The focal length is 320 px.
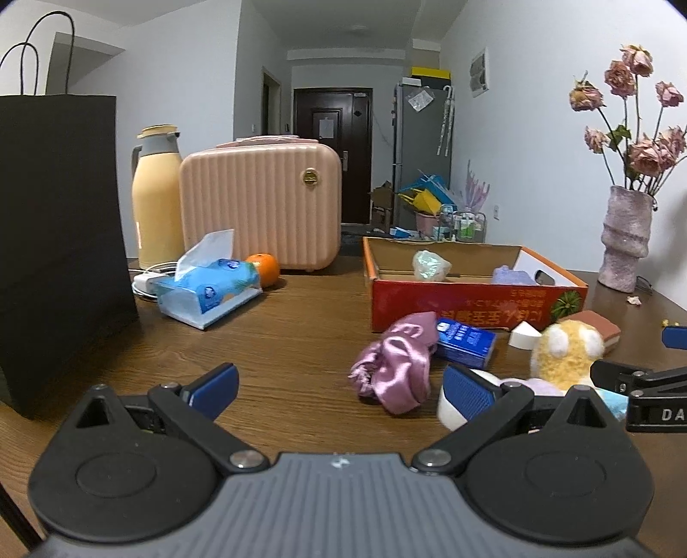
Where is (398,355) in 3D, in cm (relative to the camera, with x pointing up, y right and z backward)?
(-5.8, 4.8, -26.6)

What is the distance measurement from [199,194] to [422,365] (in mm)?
494

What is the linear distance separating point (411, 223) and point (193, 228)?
269.5cm

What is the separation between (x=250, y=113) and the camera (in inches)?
110.26

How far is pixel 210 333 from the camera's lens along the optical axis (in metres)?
0.386

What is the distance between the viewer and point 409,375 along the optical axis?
25.2cm

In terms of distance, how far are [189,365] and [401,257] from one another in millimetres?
412

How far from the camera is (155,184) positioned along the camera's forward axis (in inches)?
21.44

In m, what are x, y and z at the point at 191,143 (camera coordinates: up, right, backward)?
(1.290, -1.358, -2.464)

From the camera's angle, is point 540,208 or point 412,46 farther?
point 412,46

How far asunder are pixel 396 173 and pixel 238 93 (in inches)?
66.04

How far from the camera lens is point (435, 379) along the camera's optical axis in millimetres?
311

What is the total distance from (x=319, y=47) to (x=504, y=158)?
3525 mm

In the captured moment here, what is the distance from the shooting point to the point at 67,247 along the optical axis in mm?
265

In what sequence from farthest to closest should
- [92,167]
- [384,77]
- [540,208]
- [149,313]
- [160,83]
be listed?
1. [384,77]
2. [160,83]
3. [540,208]
4. [149,313]
5. [92,167]

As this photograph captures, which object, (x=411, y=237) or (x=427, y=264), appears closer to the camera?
(x=427, y=264)

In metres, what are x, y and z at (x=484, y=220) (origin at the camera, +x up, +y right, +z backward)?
(0.452, 0.966, -2.009)

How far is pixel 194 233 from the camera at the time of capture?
1.849 ft

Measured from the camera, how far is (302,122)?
4367 millimetres

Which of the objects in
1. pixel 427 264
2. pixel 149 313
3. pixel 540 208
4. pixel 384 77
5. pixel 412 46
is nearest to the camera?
pixel 149 313

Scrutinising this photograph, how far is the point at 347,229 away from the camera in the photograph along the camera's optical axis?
15.290 feet

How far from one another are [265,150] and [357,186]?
14.434 feet
